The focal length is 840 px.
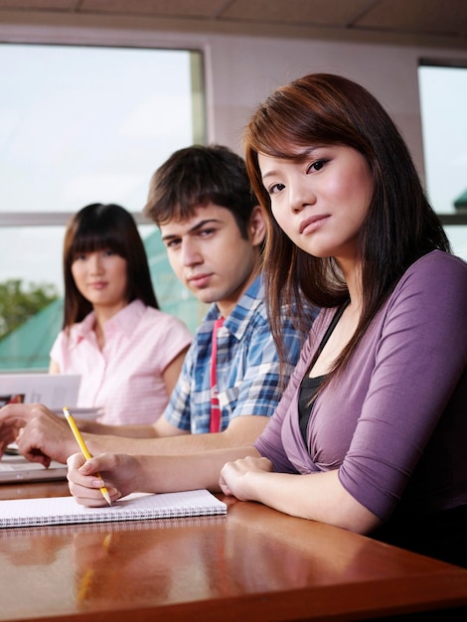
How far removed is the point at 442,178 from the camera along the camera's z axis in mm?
4699

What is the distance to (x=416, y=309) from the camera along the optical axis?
1.06m

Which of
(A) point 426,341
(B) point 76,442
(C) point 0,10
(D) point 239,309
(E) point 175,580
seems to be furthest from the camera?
(C) point 0,10

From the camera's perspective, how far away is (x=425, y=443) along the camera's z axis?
3.23 feet

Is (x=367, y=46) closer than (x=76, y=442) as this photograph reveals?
No

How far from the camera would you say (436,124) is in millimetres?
4750

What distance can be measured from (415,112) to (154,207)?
3028 millimetres

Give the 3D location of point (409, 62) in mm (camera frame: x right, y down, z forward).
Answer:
(987, -1392, 4715)

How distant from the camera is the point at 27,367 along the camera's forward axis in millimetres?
4188

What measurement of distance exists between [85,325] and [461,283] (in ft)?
6.77

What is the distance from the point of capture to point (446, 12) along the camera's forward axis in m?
4.46

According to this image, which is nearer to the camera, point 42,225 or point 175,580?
point 175,580

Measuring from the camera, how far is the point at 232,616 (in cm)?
59

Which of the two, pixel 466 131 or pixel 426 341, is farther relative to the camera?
pixel 466 131

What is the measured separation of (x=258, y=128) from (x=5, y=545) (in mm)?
720

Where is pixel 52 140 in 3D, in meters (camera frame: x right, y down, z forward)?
(-0.91, -0.86, 4.25)

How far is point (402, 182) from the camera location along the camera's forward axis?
1.23 meters

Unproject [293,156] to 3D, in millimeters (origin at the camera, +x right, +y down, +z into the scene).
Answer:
(88, -227, 1237)

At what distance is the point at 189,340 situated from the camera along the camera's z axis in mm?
2715

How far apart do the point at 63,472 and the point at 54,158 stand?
2927mm

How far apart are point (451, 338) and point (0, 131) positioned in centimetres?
359

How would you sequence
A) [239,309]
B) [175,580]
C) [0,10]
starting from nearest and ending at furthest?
1. [175,580]
2. [239,309]
3. [0,10]

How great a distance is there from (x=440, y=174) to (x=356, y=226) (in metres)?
3.66
